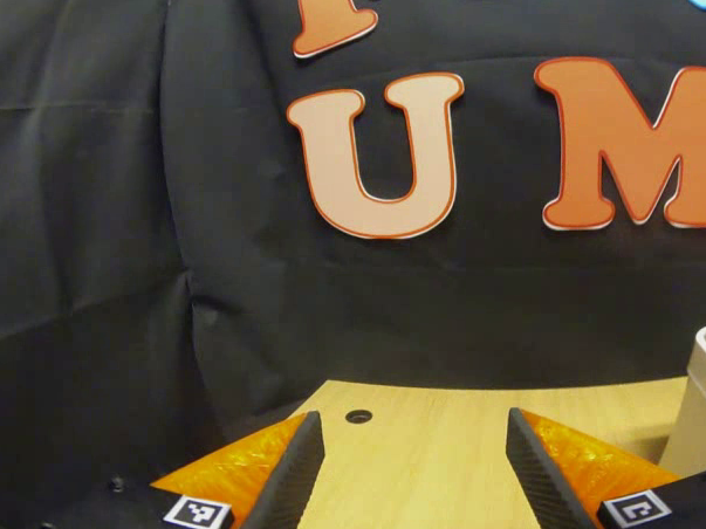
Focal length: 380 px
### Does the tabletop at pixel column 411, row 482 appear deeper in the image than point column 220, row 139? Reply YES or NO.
NO

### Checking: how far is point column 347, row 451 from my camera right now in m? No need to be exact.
about 0.48 metres

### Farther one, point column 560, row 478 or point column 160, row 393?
point column 160, row 393

